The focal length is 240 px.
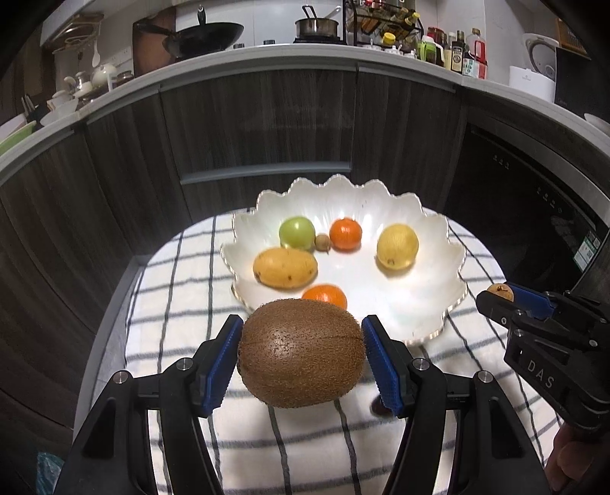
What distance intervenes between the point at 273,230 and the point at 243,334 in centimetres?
24.1

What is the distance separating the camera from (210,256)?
333 mm

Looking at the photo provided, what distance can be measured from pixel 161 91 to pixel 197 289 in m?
0.647

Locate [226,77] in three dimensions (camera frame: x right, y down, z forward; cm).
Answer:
(-21.6, -51.3, 49.3)

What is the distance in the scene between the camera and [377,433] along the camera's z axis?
161 mm

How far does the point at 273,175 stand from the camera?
2.397 ft

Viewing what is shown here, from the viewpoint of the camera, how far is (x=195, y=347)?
0.227m

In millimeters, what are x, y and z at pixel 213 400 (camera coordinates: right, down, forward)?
(-30, 47, 63)

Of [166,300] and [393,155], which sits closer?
[166,300]

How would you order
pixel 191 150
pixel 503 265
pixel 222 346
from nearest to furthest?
pixel 222 346 < pixel 503 265 < pixel 191 150

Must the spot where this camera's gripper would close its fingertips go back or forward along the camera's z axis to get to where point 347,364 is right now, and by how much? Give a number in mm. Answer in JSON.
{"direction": "back", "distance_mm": 41}

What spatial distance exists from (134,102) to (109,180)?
33.6 centimetres

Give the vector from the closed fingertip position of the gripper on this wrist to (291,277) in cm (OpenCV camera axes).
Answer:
(-1.2, -1.3, 12.9)

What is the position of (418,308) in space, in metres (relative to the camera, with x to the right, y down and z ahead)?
(0.134, 0.058, 0.244)

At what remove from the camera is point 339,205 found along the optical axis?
36.6 centimetres

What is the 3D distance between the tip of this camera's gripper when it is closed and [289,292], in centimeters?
14.6

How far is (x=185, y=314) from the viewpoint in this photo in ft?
0.847

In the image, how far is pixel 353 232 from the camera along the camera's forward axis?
309mm

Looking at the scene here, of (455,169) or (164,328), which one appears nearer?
(164,328)

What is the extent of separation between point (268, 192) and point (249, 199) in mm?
493

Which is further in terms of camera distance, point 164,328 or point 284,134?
point 284,134

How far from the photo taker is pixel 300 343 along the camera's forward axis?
3.49 inches

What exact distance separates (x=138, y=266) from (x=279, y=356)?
3.900 ft

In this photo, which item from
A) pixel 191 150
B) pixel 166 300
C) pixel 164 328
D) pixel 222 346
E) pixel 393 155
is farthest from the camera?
pixel 393 155

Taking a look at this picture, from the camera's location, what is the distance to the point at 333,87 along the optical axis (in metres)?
0.539

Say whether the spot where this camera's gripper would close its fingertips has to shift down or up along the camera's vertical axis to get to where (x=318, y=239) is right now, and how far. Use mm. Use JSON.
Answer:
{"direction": "up", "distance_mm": 60}

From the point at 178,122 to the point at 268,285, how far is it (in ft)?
2.104
